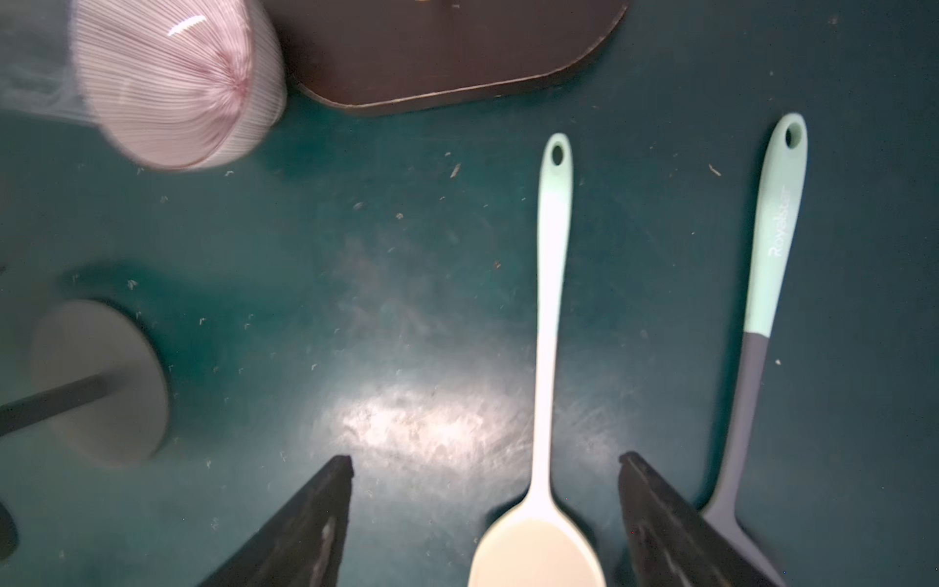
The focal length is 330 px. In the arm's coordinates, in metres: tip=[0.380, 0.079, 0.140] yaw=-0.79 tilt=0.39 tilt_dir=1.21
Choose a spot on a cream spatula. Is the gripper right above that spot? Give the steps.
Cream spatula: at (551, 304)
Where the gripper would land: (516, 346)
Offset right in the picture ≈ 0.022 m
Offset up in the picture ≈ 0.028 m
Picture right, in the arm's axes = (cos(yaw), sin(yaw)) = (cos(-0.79), sin(-0.79)) = (0.704, -0.710)
Picture up, in the arm's axes = (-sin(yaw), cos(yaw)) = (0.710, 0.704)
Move = offset right × picture right + offset up × picture up = 0.022 × (0.704, -0.710) + 0.028 × (0.710, 0.704) = (0.035, 0.004) m
Target = tip + move = (0.380, 0.079) + (0.035, 0.004) = (0.415, 0.083) m
Distance to move = √(0.035² + 0.004²) = 0.035 m
Lined up (within 0.02 m)? 0.035 ≥ 0.02, so no
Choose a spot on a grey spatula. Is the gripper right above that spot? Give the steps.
Grey spatula: at (752, 396)
Where the gripper would land: (516, 346)
Offset right in the picture ≈ 0.137 m
Offset up in the picture ≈ -0.019 m
Picture right, in the arm's axes = (cos(yaw), sin(yaw)) = (cos(-0.79), sin(-0.79)) = (0.704, -0.710)
Picture up, in the arm's axes = (-sin(yaw), cos(yaw)) = (0.710, 0.704)
Move = offset right × picture right + offset up × picture up = 0.137 × (0.704, -0.710) + (-0.019) × (0.710, 0.704) = (0.083, -0.111) m
Target = tip + move = (0.380, 0.079) + (0.083, -0.111) = (0.463, -0.032) m
Distance to move = √(0.083² + (-0.111)²) = 0.139 m
Lined up (within 0.02 m)? 0.139 ≥ 0.02, so no
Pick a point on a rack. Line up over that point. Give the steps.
Rack: at (101, 348)
Where the gripper would land: (516, 346)
Offset right in the picture ≈ -0.351 m
Offset up in the picture ≈ -0.020 m
Picture right, in the arm's axes = (cos(yaw), sin(yaw)) = (cos(-0.79), sin(-0.79)) = (0.704, -0.710)
Picture up, in the arm's axes = (-sin(yaw), cos(yaw)) = (0.710, 0.704)
Move = offset right × picture right + offset up × picture up = -0.351 × (0.704, -0.710) + (-0.020) × (0.710, 0.704) = (-0.261, 0.235) m
Target = tip + move = (0.380, 0.079) + (-0.261, 0.235) = (0.119, 0.314) m
Distance to move = √((-0.261)² + 0.235²) = 0.351 m
Lined up before the move (within 0.02 m)? 0.351 ≥ 0.02, so no
